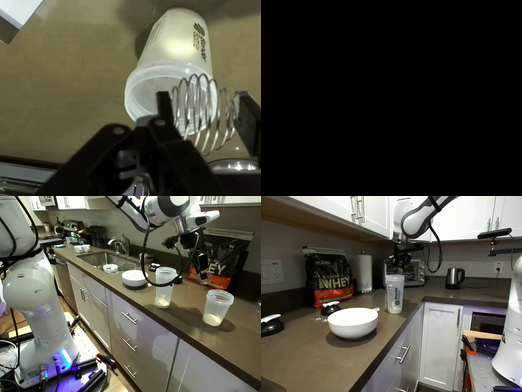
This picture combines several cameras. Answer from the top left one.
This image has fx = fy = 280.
Is the bottle seen at x=176, y=41 more in the foreground than point x=2, y=25? Write 1 for yes and 0 for no.
Answer:
1
Okay, point x=37, y=40 versus point x=6, y=94: which one's closer to the camera?
Answer:
It's point x=37, y=40.
Tell me the distance from the viewpoint to point x=112, y=128. (in centimeters)
Answer:
Looks like 12.1 cm.
From this vantage point, how far off is point x=6, y=137? (in centimeters)
Answer:
63.9 cm, roughly.
From where this photo was taken, how far away is point x=28, y=52? (in centimeters)
Answer:
Its depth is about 43.8 cm.
If I drew a straight line from the bottle seen at x=176, y=41 to point x=6, y=137, how long would it be? (in centimeters)
Answer:
They're about 50.2 cm apart.
What's the distance from my viewpoint to point x=43, y=39? (in centimeters)
Answer:
About 41.2 cm from the camera.
From point x=2, y=25, how far is point x=6, y=94? (in centimeters)
Answer:
Somewhere around 15.8 cm.
